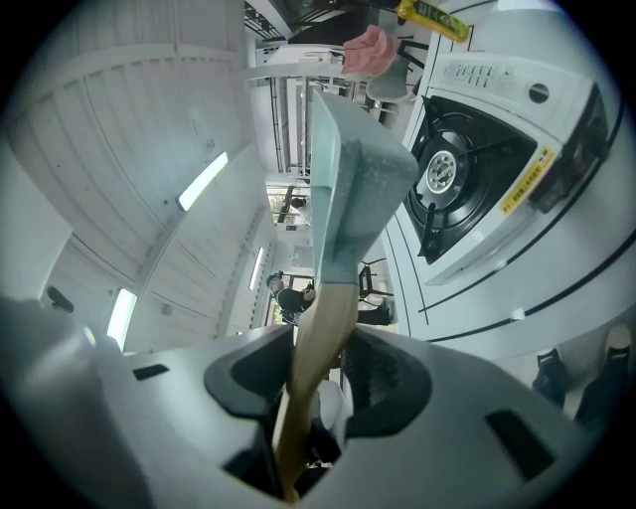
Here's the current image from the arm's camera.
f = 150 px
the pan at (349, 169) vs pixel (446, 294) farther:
Pixel (446, 294)
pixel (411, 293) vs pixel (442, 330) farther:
Pixel (411, 293)
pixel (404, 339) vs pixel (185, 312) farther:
Pixel (185, 312)
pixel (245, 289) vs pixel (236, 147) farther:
Pixel (245, 289)
